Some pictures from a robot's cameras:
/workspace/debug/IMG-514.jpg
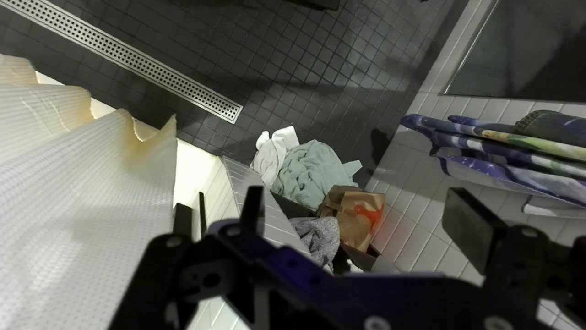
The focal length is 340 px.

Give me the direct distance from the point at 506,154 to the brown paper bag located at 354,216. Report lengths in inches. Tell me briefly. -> 19.8 inches
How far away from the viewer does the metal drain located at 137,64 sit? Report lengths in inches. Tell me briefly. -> Somewhere near 43.2 inches.
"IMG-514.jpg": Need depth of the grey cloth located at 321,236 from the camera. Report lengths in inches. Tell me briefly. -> Roughly 35.4 inches from the viewpoint.
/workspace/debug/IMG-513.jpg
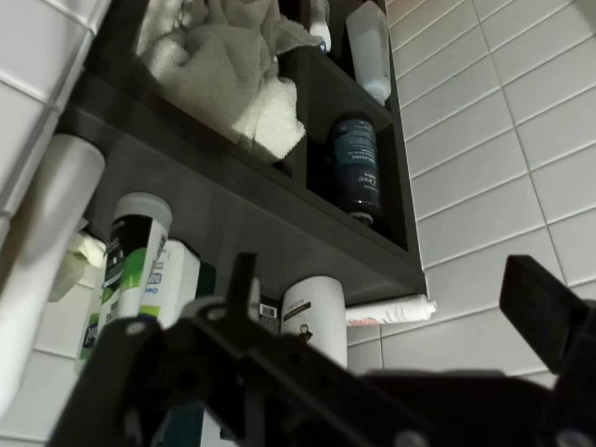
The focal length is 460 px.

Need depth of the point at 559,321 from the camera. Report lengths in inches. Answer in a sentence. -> I'd say 5.0 inches.
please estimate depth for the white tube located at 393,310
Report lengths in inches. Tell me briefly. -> Estimated at 21.3 inches.
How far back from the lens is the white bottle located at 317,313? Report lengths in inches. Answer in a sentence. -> It's about 19.1 inches away.
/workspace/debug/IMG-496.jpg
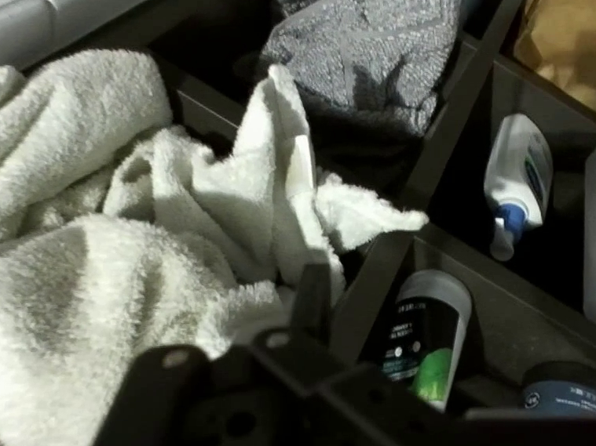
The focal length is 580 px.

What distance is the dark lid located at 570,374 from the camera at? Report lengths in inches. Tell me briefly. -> 13.7 inches or so.
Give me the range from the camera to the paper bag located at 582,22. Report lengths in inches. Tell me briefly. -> Roughly 22.2 inches.
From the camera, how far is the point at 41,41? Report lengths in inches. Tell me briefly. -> Maybe 13.3 inches.
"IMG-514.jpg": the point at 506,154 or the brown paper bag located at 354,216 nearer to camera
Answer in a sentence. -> That's the point at 506,154.
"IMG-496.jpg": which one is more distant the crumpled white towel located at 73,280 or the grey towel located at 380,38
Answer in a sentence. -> The grey towel is farther.
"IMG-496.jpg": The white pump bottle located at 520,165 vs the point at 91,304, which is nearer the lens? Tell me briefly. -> Going with the point at 91,304.
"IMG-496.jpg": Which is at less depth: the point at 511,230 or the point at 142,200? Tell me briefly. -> The point at 142,200, it seems.
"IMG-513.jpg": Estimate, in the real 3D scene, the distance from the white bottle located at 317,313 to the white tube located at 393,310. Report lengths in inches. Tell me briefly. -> approx 4.3 inches
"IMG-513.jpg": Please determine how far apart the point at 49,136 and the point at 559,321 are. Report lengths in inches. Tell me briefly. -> About 10.4 inches, straight-line.
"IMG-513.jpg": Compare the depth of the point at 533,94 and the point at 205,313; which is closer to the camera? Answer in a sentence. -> The point at 205,313 is closer to the camera.
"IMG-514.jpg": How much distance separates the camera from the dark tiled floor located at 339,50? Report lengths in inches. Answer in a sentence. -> The camera is 50.5 inches from the dark tiled floor located at 339,50.
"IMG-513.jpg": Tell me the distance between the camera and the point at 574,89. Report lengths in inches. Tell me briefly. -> About 21.8 inches from the camera.
